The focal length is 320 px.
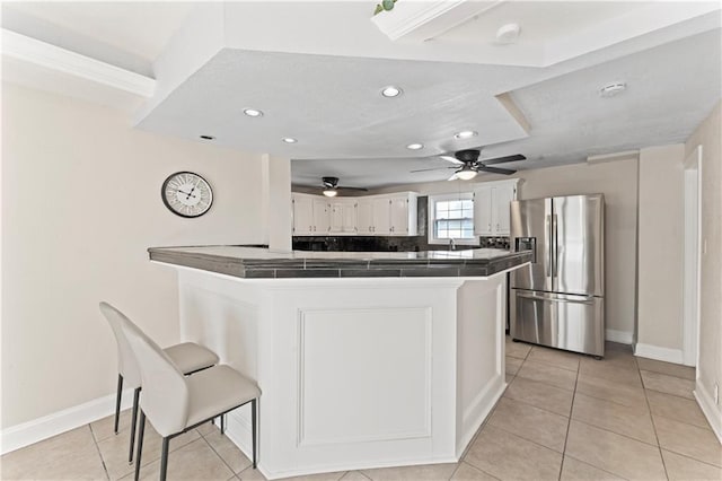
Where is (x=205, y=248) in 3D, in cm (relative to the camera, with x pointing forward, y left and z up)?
(257, 123, -7)

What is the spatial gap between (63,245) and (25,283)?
0.33m

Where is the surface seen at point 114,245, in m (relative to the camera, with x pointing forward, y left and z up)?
(2.60, 1.98, -0.04)

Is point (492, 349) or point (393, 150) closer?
point (492, 349)

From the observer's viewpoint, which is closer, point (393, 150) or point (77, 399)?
point (77, 399)

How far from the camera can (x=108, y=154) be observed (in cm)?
256

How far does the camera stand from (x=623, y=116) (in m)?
2.60

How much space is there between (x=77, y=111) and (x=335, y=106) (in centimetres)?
194

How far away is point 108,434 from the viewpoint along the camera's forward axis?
2297 millimetres

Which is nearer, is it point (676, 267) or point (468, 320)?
point (468, 320)

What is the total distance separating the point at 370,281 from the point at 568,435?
1.84 meters

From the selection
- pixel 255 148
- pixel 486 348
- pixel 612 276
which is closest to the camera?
pixel 486 348

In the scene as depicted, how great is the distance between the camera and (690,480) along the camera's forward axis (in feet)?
6.00

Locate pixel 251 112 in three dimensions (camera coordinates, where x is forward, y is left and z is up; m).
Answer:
(2.34, 0.80, 0.93)

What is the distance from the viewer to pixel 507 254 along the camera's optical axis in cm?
205

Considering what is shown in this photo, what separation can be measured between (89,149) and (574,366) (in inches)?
193

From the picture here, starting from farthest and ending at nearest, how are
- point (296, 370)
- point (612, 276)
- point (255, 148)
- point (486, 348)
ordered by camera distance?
point (612, 276)
point (255, 148)
point (486, 348)
point (296, 370)

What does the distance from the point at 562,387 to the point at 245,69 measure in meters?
3.54

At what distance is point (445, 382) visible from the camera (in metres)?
1.92

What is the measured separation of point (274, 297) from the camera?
175 centimetres

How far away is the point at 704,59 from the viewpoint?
5.71 feet

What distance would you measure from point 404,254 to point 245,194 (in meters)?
2.20

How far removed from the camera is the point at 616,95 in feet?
7.16
